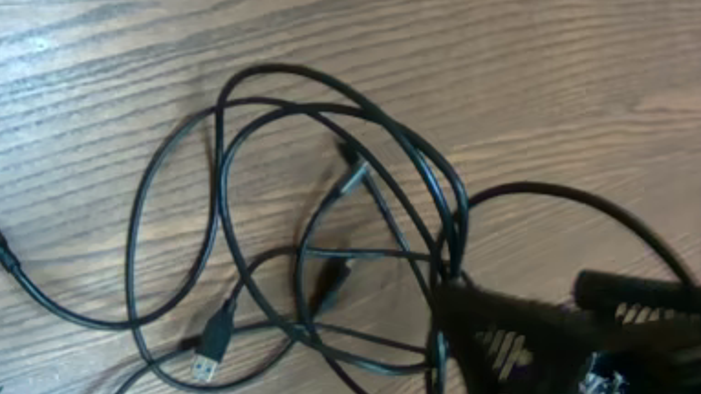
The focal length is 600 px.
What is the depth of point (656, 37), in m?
0.619
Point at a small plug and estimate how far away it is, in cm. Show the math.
Location: (222, 323)
Edge pixels: (200, 381), (229, 301)
Size in the image = sqrt((229 - 200)^2 + (381 - 301)^2) = 85 px
Physical size: about 5.2 cm
Depth = focal length * physical size / size in the image = 600 * 5.2 / 85 = 36.7 cm
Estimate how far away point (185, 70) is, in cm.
33.8
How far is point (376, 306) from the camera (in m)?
0.435
